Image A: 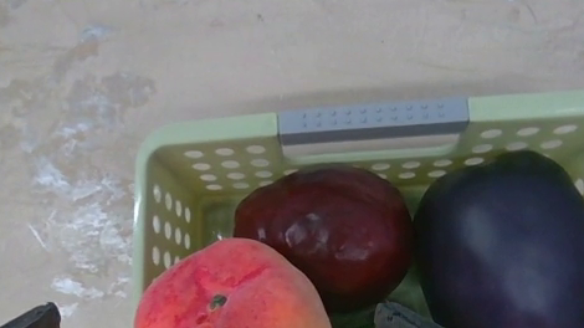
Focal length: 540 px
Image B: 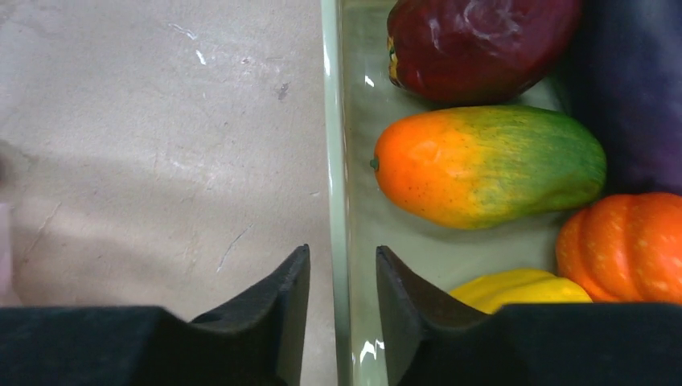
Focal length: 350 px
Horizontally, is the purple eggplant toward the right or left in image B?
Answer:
right
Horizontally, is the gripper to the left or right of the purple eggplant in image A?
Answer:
left
